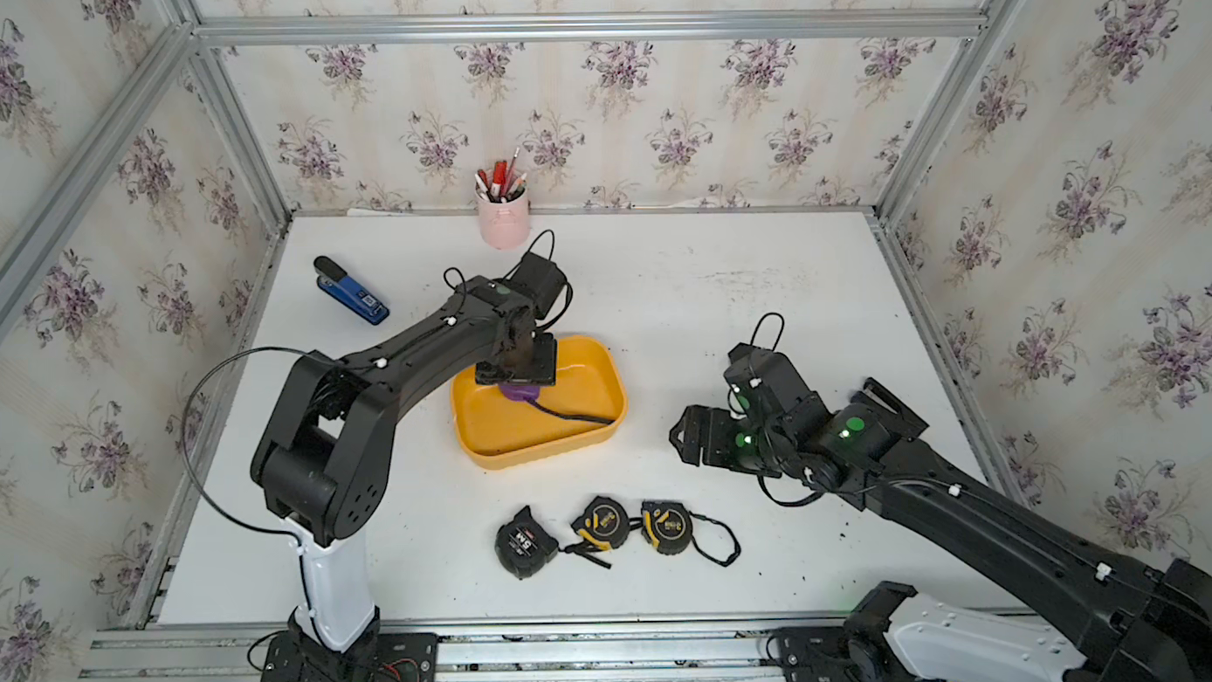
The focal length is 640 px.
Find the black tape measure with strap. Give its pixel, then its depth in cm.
(524, 547), 80.0 cm
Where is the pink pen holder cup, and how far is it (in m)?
(505, 223), 1.121 m
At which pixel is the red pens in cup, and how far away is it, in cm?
(502, 186), 114.0 cm
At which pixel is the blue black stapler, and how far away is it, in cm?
(333, 279), 106.8 cm
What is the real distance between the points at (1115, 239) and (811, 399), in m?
0.493
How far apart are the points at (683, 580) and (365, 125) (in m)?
0.876
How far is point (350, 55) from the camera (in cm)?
102.4
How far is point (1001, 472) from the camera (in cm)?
95.6
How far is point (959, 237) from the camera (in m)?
1.077
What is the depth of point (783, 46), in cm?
103.2
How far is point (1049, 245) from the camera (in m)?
0.888
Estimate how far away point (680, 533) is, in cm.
81.7
